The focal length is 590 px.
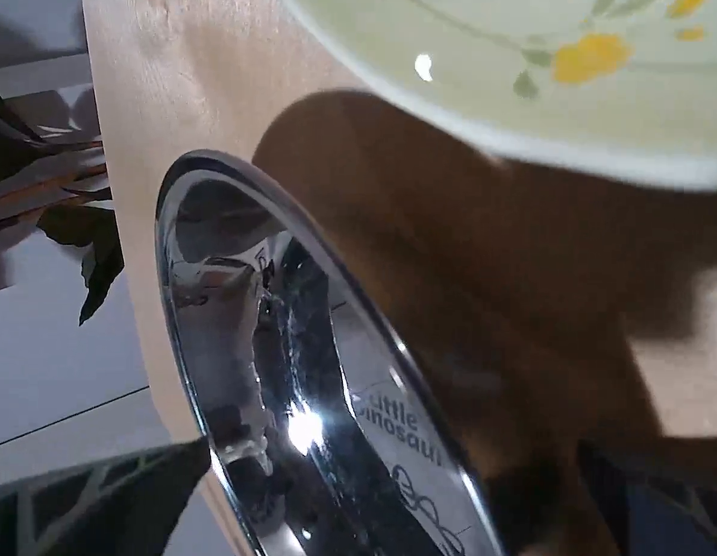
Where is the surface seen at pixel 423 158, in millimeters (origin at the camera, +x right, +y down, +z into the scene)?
(14, -27, 131)

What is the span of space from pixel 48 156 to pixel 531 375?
141.8 centimetres

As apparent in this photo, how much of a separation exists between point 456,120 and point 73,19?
5.227 feet

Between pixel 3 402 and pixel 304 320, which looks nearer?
pixel 304 320

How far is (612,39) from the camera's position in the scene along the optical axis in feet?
0.199

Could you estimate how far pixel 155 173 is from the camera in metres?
0.322

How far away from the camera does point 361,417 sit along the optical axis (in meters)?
0.195

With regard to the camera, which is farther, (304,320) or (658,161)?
(304,320)

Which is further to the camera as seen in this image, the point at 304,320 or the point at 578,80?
the point at 304,320

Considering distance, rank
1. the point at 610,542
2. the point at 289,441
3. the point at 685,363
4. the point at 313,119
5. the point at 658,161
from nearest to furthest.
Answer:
the point at 658,161
the point at 685,363
the point at 610,542
the point at 313,119
the point at 289,441

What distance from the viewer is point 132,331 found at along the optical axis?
2.041 meters

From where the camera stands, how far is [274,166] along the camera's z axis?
0.196m

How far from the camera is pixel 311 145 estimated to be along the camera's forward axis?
17.1cm

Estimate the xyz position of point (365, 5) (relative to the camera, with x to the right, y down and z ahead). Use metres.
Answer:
(0.001, -0.039, 0.083)

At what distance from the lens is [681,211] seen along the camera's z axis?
8.4 centimetres

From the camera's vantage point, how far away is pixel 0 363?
5.890ft

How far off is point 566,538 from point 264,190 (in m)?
0.104

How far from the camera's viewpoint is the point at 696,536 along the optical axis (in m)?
0.071

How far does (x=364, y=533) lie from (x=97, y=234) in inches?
45.31

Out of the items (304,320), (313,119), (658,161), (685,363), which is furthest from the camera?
(304,320)

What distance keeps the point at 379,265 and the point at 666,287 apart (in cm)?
8.3

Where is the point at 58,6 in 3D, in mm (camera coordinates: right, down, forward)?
(-710, -635, 1327)

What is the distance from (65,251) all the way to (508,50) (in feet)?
5.367
